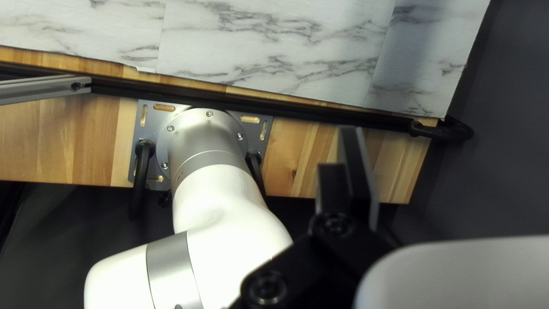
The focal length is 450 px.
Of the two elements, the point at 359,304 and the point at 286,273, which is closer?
the point at 359,304

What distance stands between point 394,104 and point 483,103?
0.466 feet

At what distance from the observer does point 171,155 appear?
0.585 metres

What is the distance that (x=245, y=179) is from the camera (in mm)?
444

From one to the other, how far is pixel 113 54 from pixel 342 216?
0.522 meters

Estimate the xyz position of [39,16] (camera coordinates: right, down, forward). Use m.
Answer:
(-0.269, -0.159, 0.524)

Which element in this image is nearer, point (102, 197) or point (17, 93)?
point (17, 93)

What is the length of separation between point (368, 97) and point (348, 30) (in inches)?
4.35

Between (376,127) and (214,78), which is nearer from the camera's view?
(214,78)

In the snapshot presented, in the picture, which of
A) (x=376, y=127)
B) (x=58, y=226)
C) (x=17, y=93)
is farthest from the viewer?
(x=58, y=226)

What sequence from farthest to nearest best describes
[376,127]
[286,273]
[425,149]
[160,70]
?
1. [425,149]
2. [376,127]
3. [160,70]
4. [286,273]

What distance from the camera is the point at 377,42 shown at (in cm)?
64.4

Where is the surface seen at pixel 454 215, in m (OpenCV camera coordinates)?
(0.298, 0.100, 0.741)

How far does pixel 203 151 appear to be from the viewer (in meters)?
0.505

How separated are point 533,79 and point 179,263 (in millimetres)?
538

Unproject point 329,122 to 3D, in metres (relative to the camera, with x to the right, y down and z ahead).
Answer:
(0.082, -0.048, 0.671)

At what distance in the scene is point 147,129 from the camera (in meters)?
0.616

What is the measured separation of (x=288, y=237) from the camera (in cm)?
38.7

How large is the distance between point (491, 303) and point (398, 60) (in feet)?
2.091

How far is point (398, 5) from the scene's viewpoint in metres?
0.627

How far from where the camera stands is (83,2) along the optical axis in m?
0.529

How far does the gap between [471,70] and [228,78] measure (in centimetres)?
39.0

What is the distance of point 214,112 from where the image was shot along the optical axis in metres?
0.600
